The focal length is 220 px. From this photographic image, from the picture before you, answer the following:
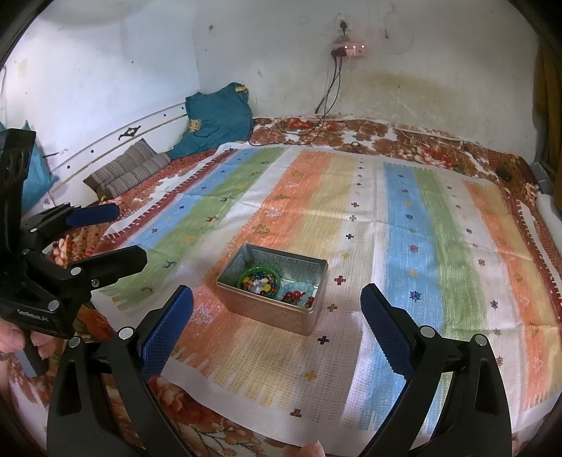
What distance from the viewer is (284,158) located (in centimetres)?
76.4

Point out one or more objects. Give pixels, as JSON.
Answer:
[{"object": "green bangle", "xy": [259, 278]}]

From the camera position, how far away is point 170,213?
56.2 centimetres

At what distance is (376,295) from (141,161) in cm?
105.2

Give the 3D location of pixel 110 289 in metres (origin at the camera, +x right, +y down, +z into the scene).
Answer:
(-0.327, 0.114, 0.307)

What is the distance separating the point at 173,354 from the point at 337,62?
47.60 inches

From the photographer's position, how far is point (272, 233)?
46.5 centimetres

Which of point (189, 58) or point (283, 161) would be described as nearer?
point (283, 161)

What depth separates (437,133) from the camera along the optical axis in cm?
77.7

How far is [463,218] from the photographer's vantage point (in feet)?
1.430

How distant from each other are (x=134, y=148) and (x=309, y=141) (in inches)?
33.50

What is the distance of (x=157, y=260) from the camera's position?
41.3 cm

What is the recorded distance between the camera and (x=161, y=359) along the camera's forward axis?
0.222 feet

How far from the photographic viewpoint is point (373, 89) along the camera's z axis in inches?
32.31

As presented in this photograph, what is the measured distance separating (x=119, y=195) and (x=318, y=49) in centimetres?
113.2

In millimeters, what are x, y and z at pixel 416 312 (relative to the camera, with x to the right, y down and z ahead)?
(219, 132, 279)

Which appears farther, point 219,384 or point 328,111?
point 328,111

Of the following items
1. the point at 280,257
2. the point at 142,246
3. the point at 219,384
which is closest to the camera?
the point at 219,384
